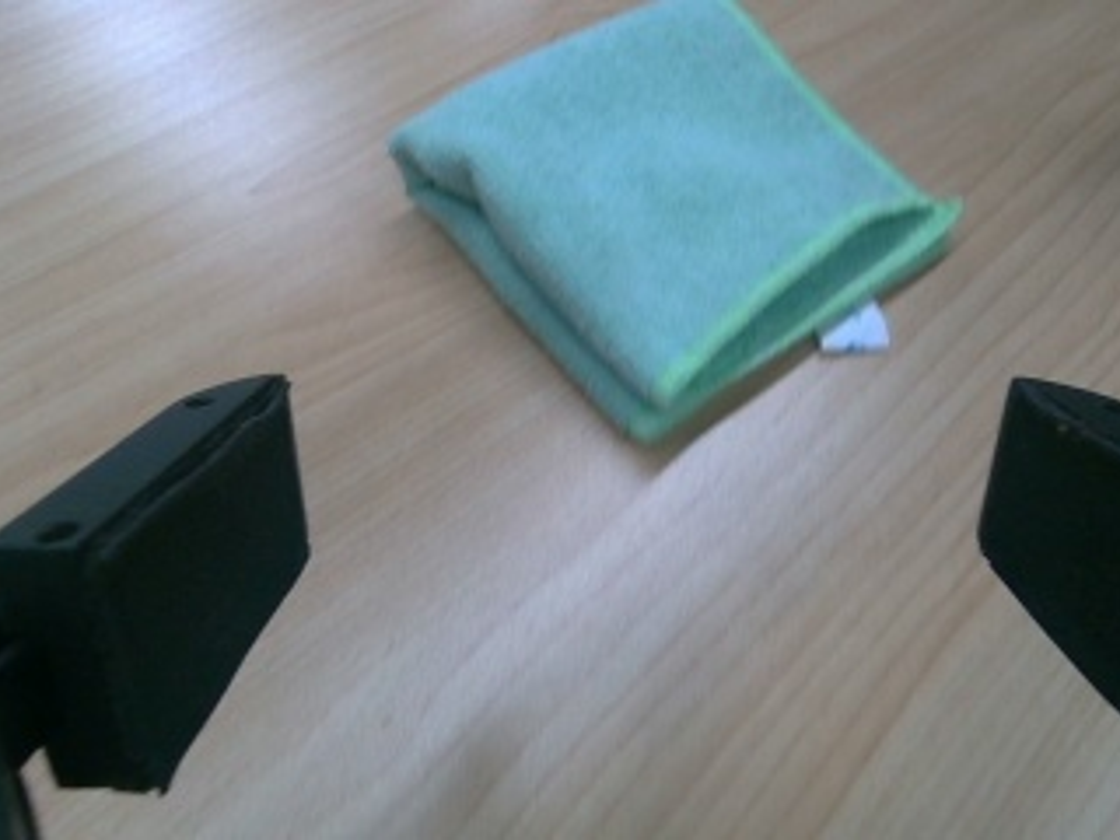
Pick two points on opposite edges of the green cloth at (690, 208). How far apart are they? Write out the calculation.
Physical size ~ 11.4 cm
Edge pixels: (546, 46), (802, 334)
Size in the image = sqrt((802 - 546)**2 + (334 - 46)**2) = 385 px
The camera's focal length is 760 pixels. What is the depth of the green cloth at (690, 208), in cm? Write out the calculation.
Distance = focal length * physical size / size in the image = 760 * 11.4 / 385 = 22.5 cm
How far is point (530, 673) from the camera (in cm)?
16.6
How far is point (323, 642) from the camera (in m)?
0.169
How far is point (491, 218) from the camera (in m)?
0.203
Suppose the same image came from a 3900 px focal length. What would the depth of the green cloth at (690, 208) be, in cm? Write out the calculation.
Distance = focal length * physical size / size in the image = 3900 * 11.4 / 385 = 115.5 cm
